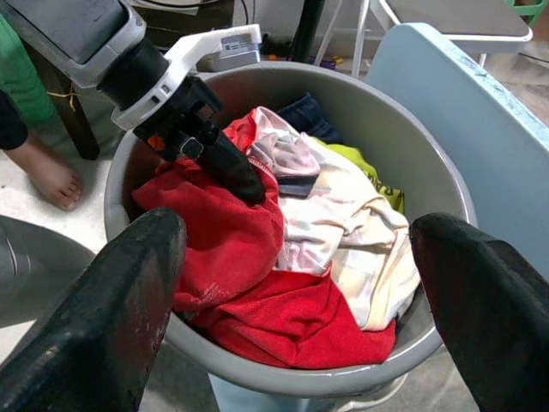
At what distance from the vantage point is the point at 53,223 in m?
0.93

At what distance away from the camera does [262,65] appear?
1.323 feet

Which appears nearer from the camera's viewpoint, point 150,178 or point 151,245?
point 151,245

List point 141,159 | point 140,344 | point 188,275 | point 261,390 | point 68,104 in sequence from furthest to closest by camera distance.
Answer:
point 68,104, point 141,159, point 188,275, point 261,390, point 140,344

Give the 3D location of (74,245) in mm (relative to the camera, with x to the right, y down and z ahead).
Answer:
(-230, 49, 397)

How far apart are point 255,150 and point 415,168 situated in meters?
0.19

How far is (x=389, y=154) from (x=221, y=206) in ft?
0.81

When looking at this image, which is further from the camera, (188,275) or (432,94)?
(432,94)

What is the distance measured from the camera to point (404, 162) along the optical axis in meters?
0.41

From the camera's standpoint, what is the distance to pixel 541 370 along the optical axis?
0.06 metres

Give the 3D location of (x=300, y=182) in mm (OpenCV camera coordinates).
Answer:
(25, -19, 329)

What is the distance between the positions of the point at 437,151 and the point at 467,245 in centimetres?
33.0

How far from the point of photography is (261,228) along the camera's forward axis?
26.6 cm

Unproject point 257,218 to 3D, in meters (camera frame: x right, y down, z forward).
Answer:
(-0.013, 0.012, 0.267)

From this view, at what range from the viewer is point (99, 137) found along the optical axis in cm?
109.2

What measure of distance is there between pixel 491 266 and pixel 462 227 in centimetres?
1.7

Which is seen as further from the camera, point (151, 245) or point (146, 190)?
point (146, 190)

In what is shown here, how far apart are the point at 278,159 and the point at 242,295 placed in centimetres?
13.8

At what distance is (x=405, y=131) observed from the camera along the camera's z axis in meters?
0.40

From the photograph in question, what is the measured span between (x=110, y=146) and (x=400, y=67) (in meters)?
0.94

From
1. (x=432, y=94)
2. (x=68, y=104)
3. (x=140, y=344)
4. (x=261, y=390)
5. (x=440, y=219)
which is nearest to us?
(x=140, y=344)

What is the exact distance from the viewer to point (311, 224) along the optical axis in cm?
31.2

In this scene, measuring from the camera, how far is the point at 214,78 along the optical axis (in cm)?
38.3
